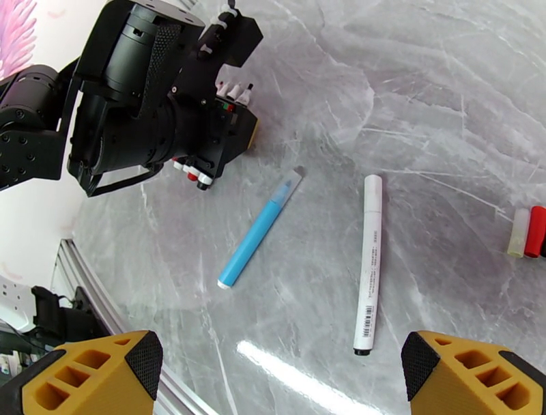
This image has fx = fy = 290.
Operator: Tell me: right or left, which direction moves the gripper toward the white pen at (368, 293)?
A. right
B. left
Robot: A
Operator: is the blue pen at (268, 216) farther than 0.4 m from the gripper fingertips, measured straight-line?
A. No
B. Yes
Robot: A
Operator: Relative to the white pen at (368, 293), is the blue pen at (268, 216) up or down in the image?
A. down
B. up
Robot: B
